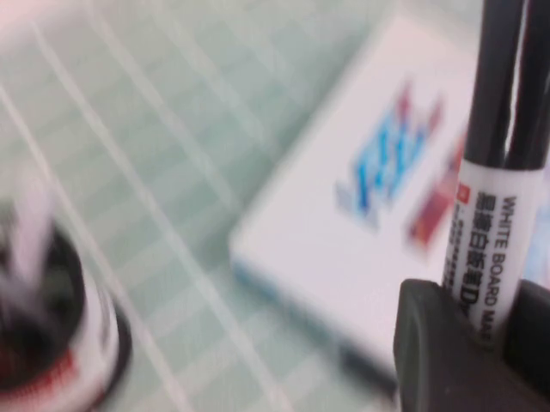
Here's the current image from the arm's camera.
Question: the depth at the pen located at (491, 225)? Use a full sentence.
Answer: The pen located at (491, 225) appears at a camera distance of 9.6 centimeters.

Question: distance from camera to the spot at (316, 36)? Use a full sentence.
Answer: The camera depth at the spot at (316, 36) is 47.5 centimeters.

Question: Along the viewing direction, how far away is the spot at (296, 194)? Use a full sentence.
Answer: From where the picture was taken, the spot at (296, 194) is about 36.2 centimeters away.

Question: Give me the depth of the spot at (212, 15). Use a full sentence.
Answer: Measured from the camera, the spot at (212, 15) is 49.5 centimeters away.

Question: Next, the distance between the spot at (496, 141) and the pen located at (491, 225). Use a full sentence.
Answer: The spot at (496, 141) and the pen located at (491, 225) are 1.6 centimeters apart.

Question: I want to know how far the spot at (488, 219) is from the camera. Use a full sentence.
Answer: From where the picture was taken, the spot at (488, 219) is about 9.6 centimeters away.

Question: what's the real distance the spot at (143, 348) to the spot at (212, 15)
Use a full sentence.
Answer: The distance separating the spot at (143, 348) and the spot at (212, 15) is roughly 32.0 centimeters.

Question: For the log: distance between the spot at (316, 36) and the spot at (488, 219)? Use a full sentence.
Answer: The 3D distance between the spot at (316, 36) and the spot at (488, 219) comes to 41.2 centimeters.

